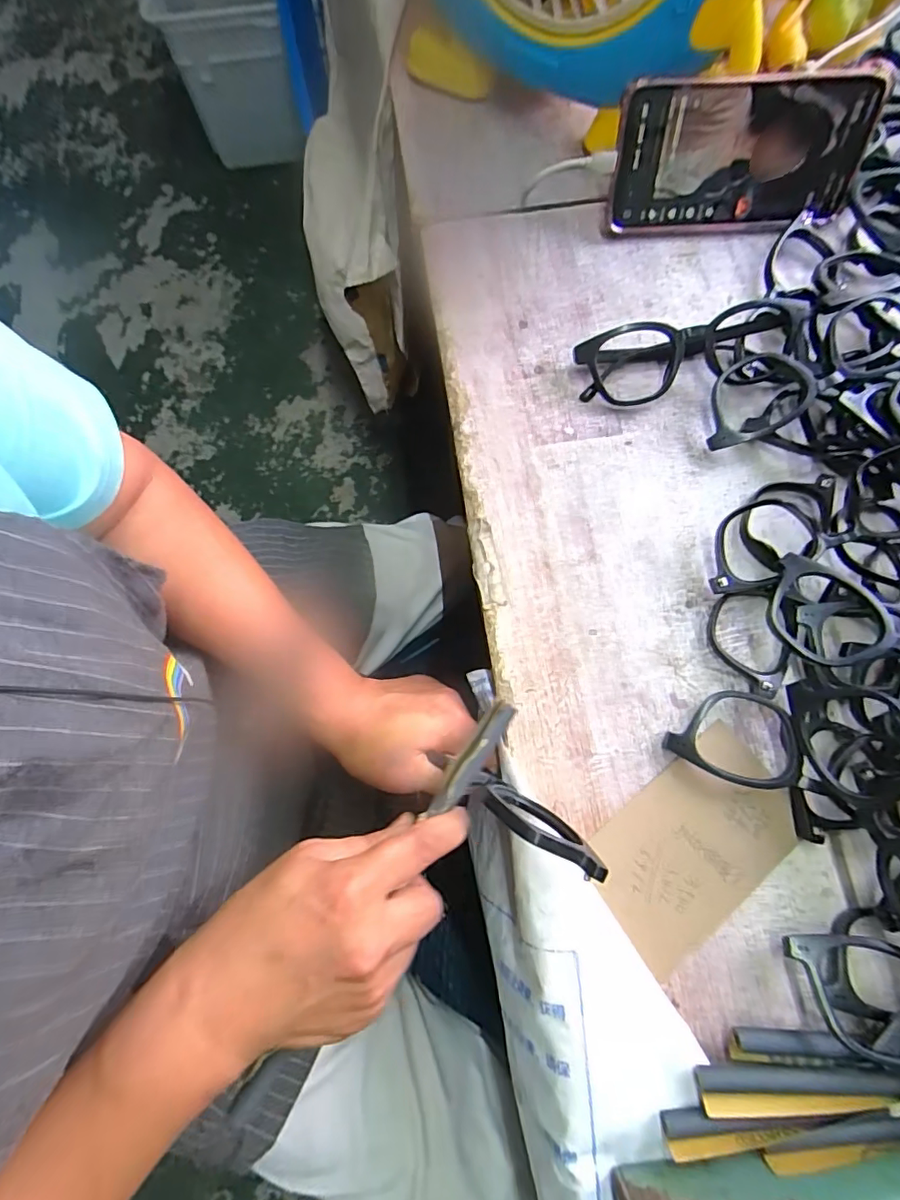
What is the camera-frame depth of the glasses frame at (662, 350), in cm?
33.6
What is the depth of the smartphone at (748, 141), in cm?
35.0
